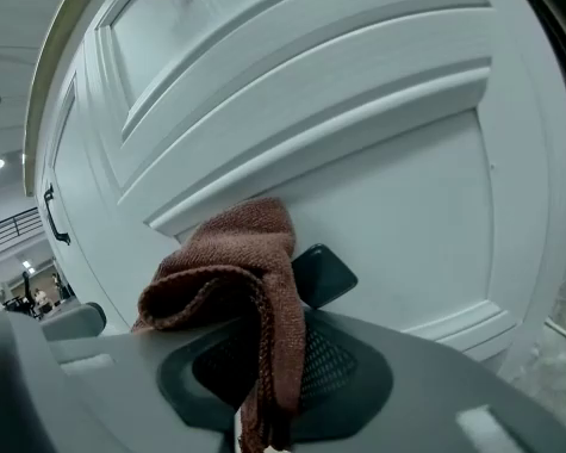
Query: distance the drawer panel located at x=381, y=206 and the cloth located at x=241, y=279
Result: 76 mm.
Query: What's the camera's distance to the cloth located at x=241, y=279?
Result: 81 mm.
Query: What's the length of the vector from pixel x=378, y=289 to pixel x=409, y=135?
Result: 85 mm.
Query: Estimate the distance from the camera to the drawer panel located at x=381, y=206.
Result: 81 mm.
